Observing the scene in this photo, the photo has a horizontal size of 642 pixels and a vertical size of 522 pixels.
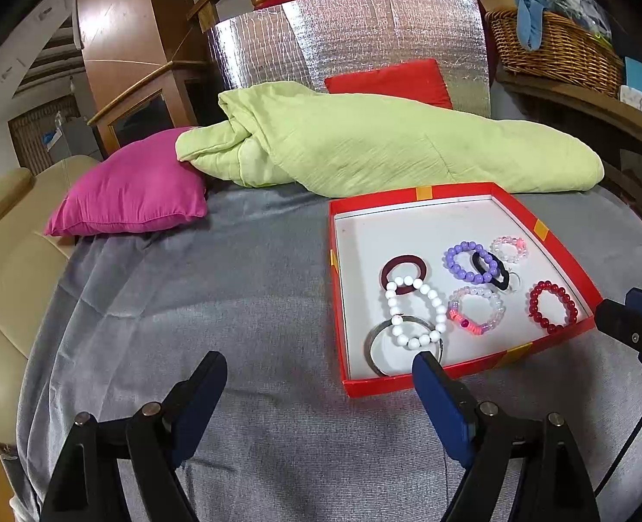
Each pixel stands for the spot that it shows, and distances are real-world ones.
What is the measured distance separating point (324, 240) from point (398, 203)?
122 millimetres

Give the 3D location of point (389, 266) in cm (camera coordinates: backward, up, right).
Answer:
(-27.6, -0.5, 7.3)

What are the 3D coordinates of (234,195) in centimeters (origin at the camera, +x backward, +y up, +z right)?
(-48.5, 12.8, -16.5)

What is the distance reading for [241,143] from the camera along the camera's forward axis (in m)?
0.419

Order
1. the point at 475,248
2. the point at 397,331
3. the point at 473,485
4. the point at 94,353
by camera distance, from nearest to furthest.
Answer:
the point at 473,485 < the point at 397,331 < the point at 475,248 < the point at 94,353

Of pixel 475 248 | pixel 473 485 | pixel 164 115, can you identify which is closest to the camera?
pixel 473 485

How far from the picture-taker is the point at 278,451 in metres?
0.156

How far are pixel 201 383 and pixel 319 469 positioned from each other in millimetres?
125

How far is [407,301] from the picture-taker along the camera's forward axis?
24.0 cm

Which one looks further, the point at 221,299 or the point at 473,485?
the point at 221,299

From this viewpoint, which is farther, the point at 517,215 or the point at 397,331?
the point at 517,215

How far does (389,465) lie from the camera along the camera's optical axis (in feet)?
0.441

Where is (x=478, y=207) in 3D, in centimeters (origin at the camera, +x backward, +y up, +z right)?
(-33.7, 8.2, 23.0)

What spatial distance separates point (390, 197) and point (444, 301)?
0.617 ft

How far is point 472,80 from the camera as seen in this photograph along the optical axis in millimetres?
692

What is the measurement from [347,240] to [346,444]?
240 mm

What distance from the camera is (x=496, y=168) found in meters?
0.354

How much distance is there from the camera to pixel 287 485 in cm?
13.4

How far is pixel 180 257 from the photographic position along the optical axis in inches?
16.78

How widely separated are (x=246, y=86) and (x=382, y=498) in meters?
1.102

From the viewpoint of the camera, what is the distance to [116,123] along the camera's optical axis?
666 mm

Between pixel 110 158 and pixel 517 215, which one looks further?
pixel 110 158

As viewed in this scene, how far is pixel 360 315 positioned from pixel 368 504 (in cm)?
16.3
